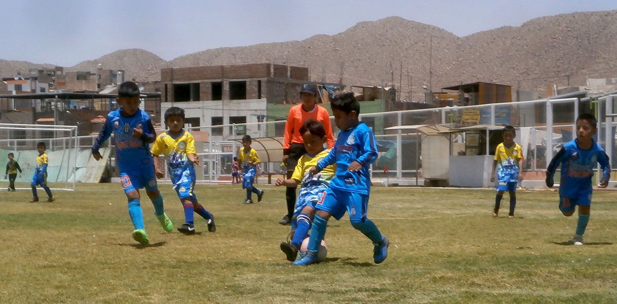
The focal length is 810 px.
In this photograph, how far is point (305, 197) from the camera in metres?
7.89

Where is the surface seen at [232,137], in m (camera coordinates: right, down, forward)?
(-3.78, -0.75, 40.41)

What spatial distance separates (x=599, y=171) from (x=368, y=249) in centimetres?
1708

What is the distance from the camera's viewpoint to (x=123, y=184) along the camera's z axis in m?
9.25

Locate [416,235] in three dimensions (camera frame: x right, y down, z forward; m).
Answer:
(1.38, 1.07, 10.27)

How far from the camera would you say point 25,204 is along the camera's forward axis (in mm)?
19484

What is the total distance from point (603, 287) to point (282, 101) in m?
74.0

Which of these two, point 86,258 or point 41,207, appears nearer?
point 86,258

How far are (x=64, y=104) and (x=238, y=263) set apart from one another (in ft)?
248

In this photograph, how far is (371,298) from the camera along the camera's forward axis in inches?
216

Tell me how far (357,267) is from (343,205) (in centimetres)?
56

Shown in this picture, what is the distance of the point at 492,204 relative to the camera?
1781cm

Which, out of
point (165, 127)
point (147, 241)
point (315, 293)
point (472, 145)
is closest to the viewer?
point (315, 293)

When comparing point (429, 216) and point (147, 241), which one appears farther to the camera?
point (429, 216)

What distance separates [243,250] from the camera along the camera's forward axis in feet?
28.1

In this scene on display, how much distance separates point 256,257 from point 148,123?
2.33m

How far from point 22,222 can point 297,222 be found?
22.7ft

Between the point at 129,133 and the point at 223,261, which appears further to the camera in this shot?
the point at 129,133

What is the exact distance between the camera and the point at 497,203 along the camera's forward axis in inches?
539

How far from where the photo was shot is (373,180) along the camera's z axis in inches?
1242

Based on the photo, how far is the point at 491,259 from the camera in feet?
24.7

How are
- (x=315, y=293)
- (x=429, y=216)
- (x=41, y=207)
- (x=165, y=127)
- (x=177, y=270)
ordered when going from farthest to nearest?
1. (x=165, y=127)
2. (x=41, y=207)
3. (x=429, y=216)
4. (x=177, y=270)
5. (x=315, y=293)

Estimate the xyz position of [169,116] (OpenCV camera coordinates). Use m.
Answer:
(-1.79, -0.46, 10.41)
